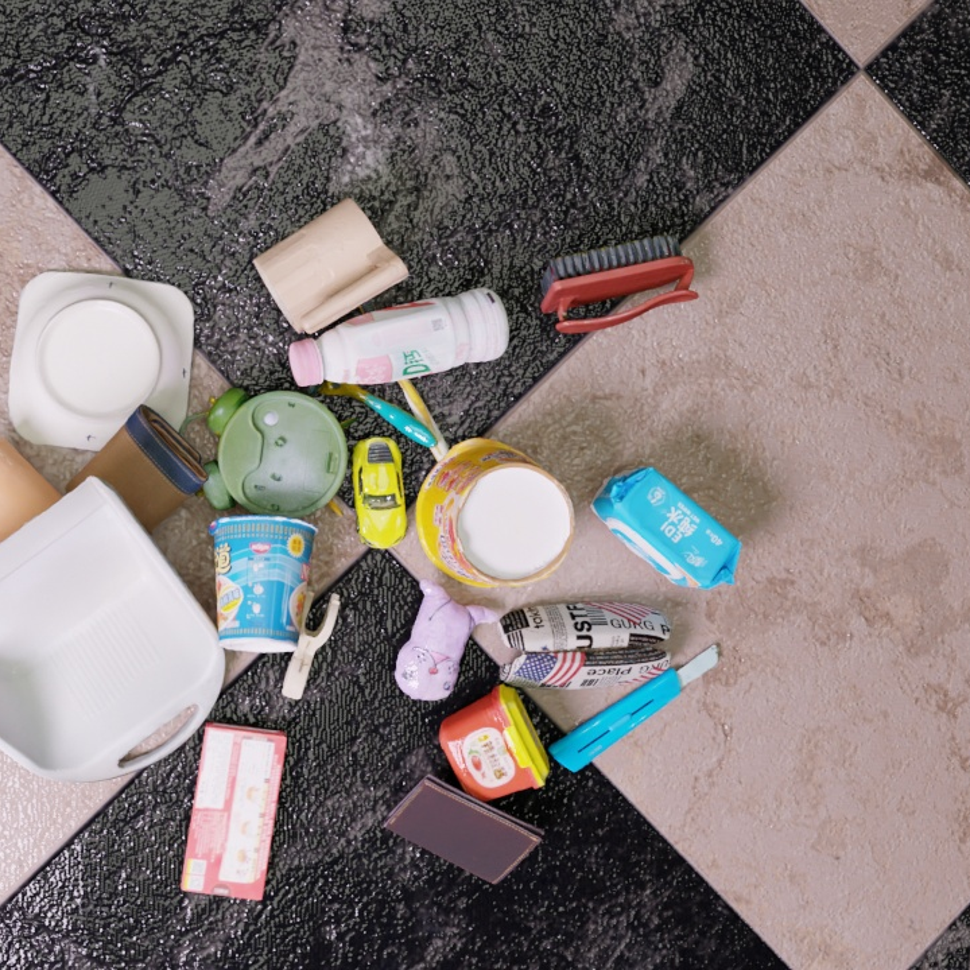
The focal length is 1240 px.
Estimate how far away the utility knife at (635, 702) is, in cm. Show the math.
Opposite edges: (557, 763), (719, 650)
True span across the view ≈ 18.9 cm
Span in pixels = √((719 − 557)² + (763 − 650)²) = 198 px
Depth = focal length × true span ÷ span in pixels = 1240 × 18.9 ÷ 198 = 118.4 cm
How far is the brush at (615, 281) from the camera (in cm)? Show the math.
Opposite edges: (540, 302), (693, 268)
True span across the view ≈ 14.7 cm
Span in pixels = √((693 − 540)² + (302 − 268)²) = 157 px
Depth = focal length × true span ÷ span in pixels = 1240 × 14.7 ÷ 157 = 116.1 cm
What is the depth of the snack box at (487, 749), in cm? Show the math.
Opposite edges: (494, 688), (542, 786)
True span across the view ≈ 10.1 cm
Span in pixels = √((542 − 494)² + (786 − 688)²) = 109 px
Depth = focal length × true span ÷ span in pixels = 1240 × 10.1 ÷ 109 = 114.9 cm
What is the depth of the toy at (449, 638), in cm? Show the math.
Opposite edges: (455, 600), (410, 698)
True span across the view ≈ 10.0 cm
Span in pixels = √((455 − 410)² + (698 − 600)²) = 108 px
Depth = focal length × true span ÷ span in pixels = 1240 × 10.0 ÷ 108 = 114.8 cm
